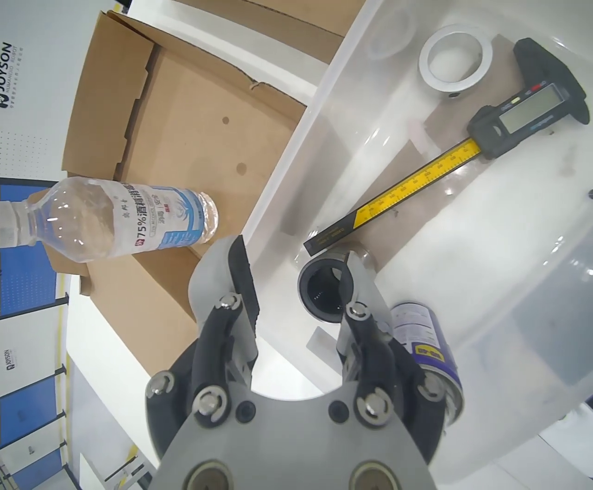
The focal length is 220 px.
> quick check: the yellow-and-black digital caliper seen at <463, 157> or the blue spray can seen at <421, 343> closer to cam?
The blue spray can.
> How far back from the lens is the black hollow cylinder seen at <317, 292>, in metres? Round it.
About 0.16 m.
> What depth would a depth sensor at the camera report for pixel <294, 112>, in metres? Round it.
About 0.18 m.
> I need to know which of pixel <142, 106> and pixel <70, 341> is farther from the camera.
Pixel <70, 341>.
> Any idea how far the black hollow cylinder seen at <317, 292> is from the yellow-and-black digital caliper seen at <463, 157>, in metres? Round it.
About 0.15 m.
> What is the direct line distance between pixel <142, 106> and the blue spray can seen at <421, 343>, in metres? Round it.
About 0.43 m.
> distance from camera to pixel <475, 402>, in metres? Round it.
About 0.19 m.
